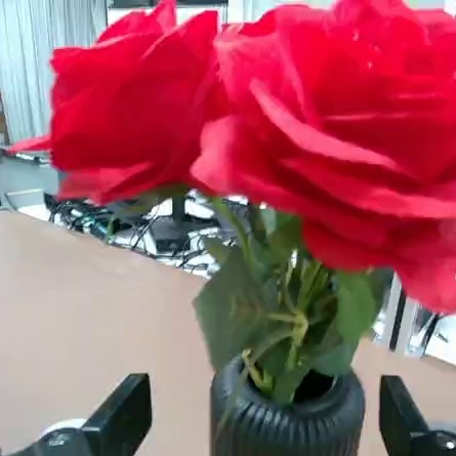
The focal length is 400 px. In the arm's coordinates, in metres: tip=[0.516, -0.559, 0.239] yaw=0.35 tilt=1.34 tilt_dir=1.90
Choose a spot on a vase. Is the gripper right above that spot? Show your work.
Vase: pixel (272, 446)
Going straight down, the gripper lands at: (267, 380)
Offset right in the picture ≈ 0.004 m
Offset up in the picture ≈ 0.013 m (measured in the arm's xy plane; from this camera angle, the point appears below the landing spot)
Picture right, in the arm's axes = (cos(yaw), sin(yaw)) = (cos(0.35), sin(0.35)) = (0.939, 0.343)
Picture up, in the arm's axes = (-sin(yaw), cos(yaw)) = (-0.343, 0.939)
Move = offset right * picture right + offset up * picture up = 0.004 * (0.939, 0.343) + 0.013 * (-0.343, 0.939) = (-0.001, 0.014) m
New position = tip + move = (0.516, -0.559) + (-0.001, 0.014) = (0.515, -0.545) m
Distance to move = sqrt((-0.001)^2 + 0.014^2) = 0.014 m
Lined up (within 0.02 m)? 0.014 < 0.02, so yes
